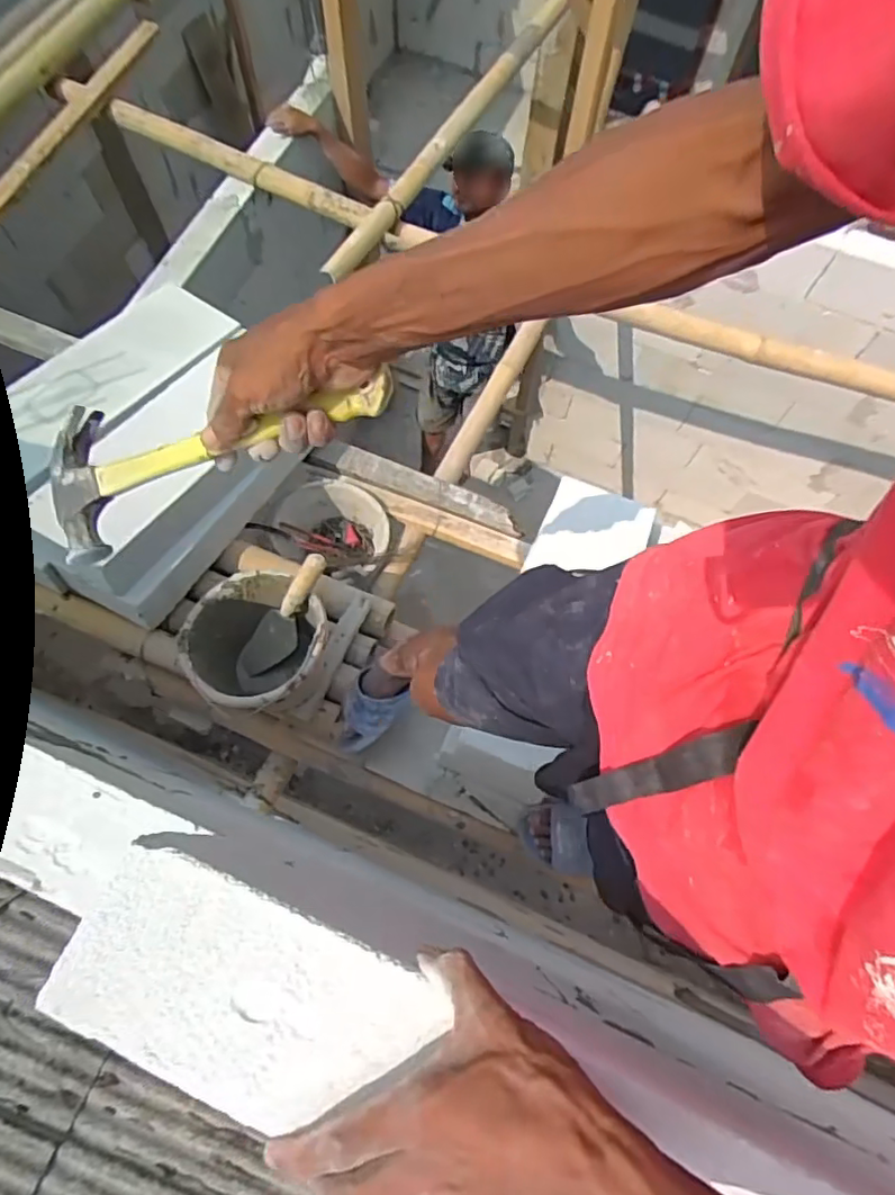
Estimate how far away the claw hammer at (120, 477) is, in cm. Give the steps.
Edges: (64, 537), (386, 368)
Actual span across the view ≈ 26.4 cm
Span in the image = √((386 − 64)² + (537 − 368)²) = 364 px
Focal length ≈ 660 px
Depth = focal length × actual span / span in the image = 660 × 26.4 / 364 = 47.9 cm
